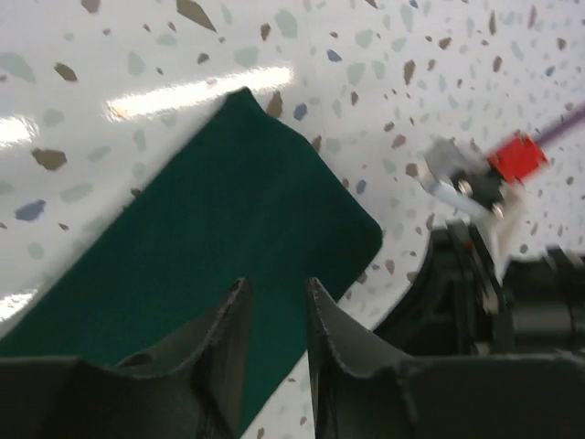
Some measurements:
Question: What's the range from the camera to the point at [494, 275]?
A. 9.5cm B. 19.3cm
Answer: B. 19.3cm

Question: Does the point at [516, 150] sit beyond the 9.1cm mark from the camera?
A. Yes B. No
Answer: A. Yes

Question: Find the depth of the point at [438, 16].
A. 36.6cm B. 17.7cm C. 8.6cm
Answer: A. 36.6cm

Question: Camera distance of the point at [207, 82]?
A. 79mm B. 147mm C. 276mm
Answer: C. 276mm

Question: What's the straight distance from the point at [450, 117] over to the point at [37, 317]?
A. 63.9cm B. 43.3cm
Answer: B. 43.3cm

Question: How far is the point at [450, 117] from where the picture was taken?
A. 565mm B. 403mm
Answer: B. 403mm

